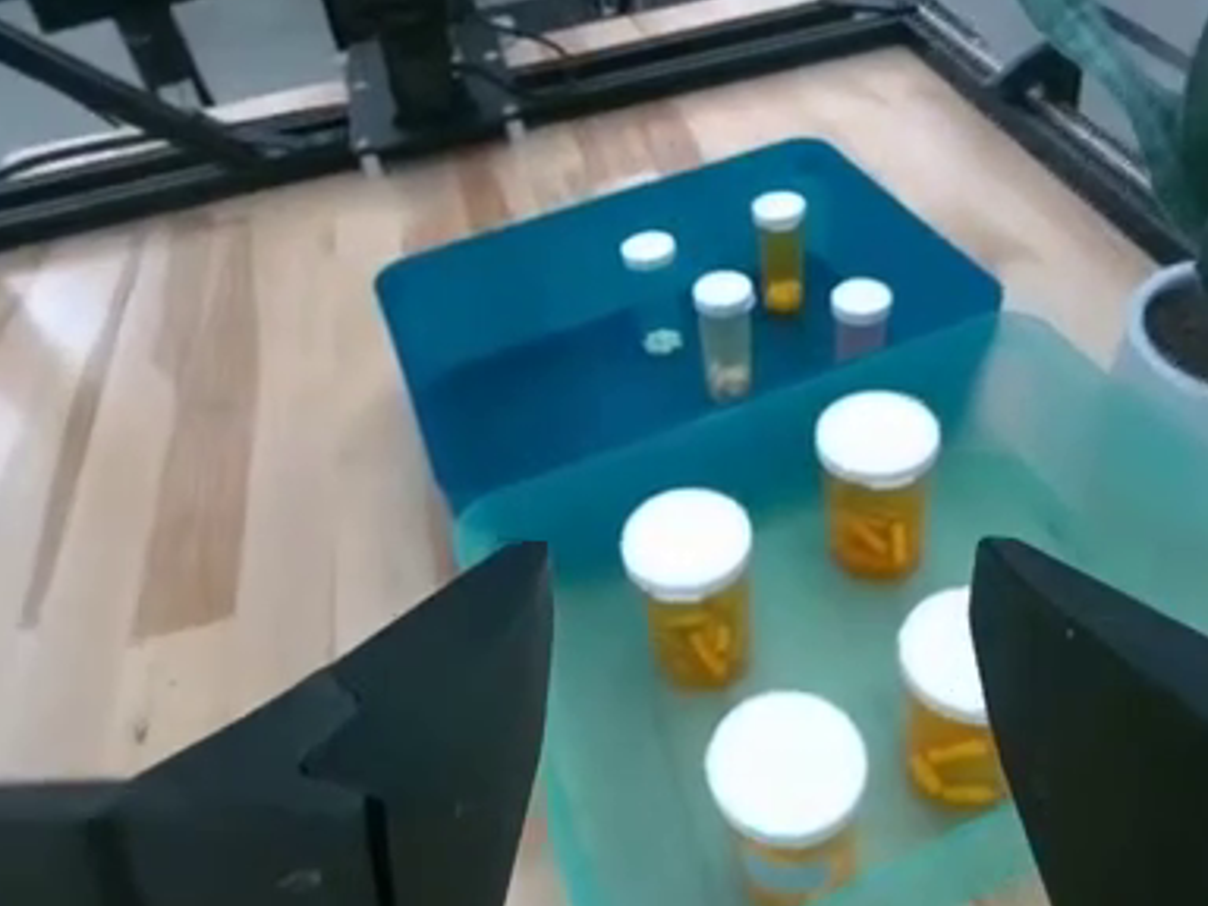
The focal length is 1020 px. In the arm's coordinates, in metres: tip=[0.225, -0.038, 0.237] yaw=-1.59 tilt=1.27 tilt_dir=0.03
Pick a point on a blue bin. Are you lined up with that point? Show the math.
Blue bin: pixel (558, 435)
Going straight down, the gripper lands: below the image
Offset right in the image ~ -0.097 m
Offset up in the image ~ 0.316 m
Image right, in the arm's axes = (cos(yaw), sin(yaw)) = (cos(-1.59), sin(-1.59)) = (-0.019, -1.000)
Image up, in the arm's axes = (-sin(yaw), cos(yaw)) = (1.000, -0.019)
Move = offset right * image right + offset up * image up = -0.097 * (-0.019, -1.000) + 0.316 * (1.000, -0.019) = (0.318, 0.091) m
Target = tip + move = (0.225, -0.038) + (0.318, 0.091) = (0.543, 0.053) m
Length of the move = sqrt(0.318**2 + 0.091**2) = 0.331 m
Lined up (within 0.02 m)? 0.331 >= 0.02, so no
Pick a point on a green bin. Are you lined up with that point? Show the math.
Green bin: pixel (1184, 501)
Going straight down, the gripper lands: below the image
Offset right in the image ~ 0.157 m
Offset up in the image ~ 0.204 m
Image right, in the arm's axes = (cos(yaw), sin(yaw)) = (cos(-1.59), sin(-1.59)) = (-0.019, -1.000)
Image up, in the arm's axes = (-sin(yaw), cos(yaw)) = (1.000, -0.019)
Move = offset right * image right + offset up * image up = 0.157 * (-0.019, -1.000) + 0.204 * (1.000, -0.019) = (0.201, -0.161) m
Target = tip + move = (0.225, -0.038) + (0.201, -0.161) = (0.426, -0.199) m
Length of the move = sqrt(0.201**2 + (-0.161)**2) = 0.258 m
Lined up (within 0.02 m)? 0.258 >= 0.02, so no
